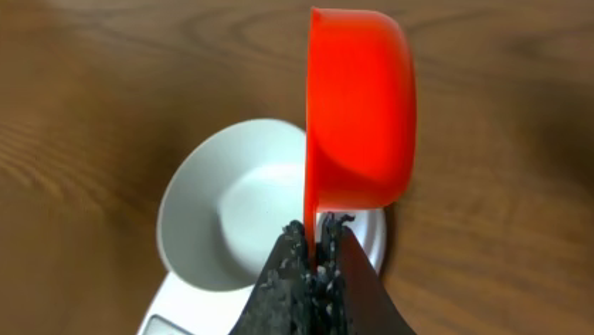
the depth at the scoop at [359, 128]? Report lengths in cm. Estimated at 9.1 cm.
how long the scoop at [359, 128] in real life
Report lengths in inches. Roughly 1.7 in.
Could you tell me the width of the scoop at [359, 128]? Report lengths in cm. That'd be about 2.2 cm.
